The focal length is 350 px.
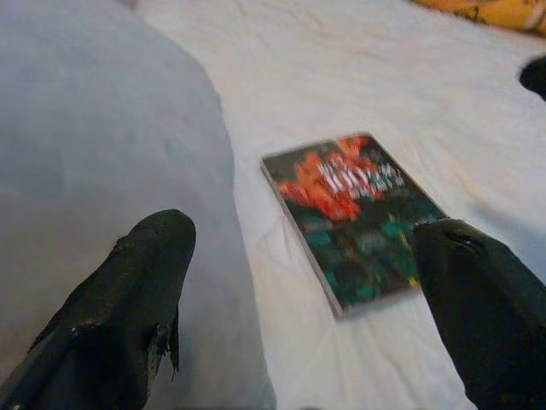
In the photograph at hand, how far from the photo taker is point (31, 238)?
142mm

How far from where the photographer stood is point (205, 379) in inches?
7.33

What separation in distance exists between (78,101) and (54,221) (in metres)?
0.080

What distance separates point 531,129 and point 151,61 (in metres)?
0.525

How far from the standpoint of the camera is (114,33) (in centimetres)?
27.4

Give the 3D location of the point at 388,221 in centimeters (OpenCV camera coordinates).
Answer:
(11.1, 1.5, 34.5)

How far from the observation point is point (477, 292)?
0.073 m

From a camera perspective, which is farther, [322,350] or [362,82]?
[362,82]

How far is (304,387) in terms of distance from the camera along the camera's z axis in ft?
0.841

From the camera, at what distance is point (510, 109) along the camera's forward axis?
0.549 metres

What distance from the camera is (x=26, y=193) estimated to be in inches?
5.85

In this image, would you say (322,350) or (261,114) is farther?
(261,114)

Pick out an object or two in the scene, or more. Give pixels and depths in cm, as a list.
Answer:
- book (355,217): 34.7 cm
- cushion (102,171): 17.6 cm

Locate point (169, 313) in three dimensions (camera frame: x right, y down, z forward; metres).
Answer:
(-0.025, 0.025, 0.084)

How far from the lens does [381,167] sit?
40.0 cm

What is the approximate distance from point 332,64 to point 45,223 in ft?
1.970

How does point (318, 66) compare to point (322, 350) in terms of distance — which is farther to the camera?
point (318, 66)

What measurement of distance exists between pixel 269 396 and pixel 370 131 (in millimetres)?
363
